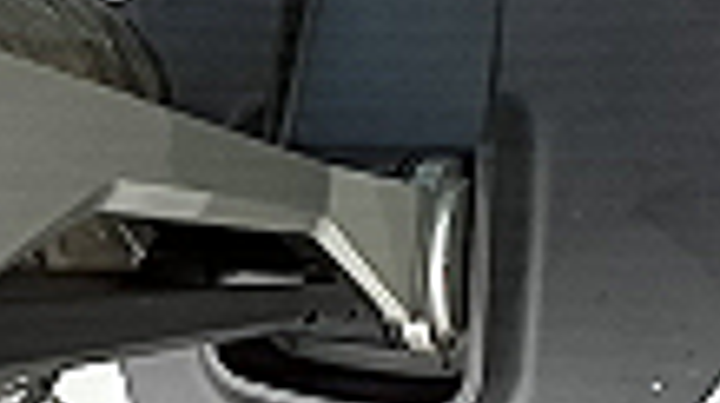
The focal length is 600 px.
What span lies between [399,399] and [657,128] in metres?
0.244

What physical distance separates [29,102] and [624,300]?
32.9 centimetres

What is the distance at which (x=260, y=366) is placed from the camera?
483 mm

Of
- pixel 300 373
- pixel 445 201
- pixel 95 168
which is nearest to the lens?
pixel 95 168

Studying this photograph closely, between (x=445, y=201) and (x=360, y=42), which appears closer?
(x=445, y=201)

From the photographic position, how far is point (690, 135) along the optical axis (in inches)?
14.02

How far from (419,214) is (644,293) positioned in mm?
153

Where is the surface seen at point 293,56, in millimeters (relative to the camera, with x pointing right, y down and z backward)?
(-55, -124, -522)

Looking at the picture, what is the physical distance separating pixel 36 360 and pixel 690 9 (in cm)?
39.3

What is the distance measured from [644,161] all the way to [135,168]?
0.307 metres

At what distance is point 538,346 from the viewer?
1.226ft

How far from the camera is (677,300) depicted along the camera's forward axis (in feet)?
1.136

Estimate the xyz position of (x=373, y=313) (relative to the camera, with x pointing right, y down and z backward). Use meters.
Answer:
(0.007, 0.059, -0.312)

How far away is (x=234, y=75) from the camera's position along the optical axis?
53.0 centimetres

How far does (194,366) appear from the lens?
0.510 m

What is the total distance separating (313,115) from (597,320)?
0.275 metres

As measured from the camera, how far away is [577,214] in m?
0.373

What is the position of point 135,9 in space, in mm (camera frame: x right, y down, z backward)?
(-202, -175, -574)

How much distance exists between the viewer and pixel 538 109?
39.1 centimetres

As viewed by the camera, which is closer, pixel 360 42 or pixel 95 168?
pixel 95 168

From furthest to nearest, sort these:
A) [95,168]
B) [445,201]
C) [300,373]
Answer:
[300,373] > [445,201] > [95,168]

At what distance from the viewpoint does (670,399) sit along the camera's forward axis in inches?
13.44

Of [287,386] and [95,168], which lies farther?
[287,386]
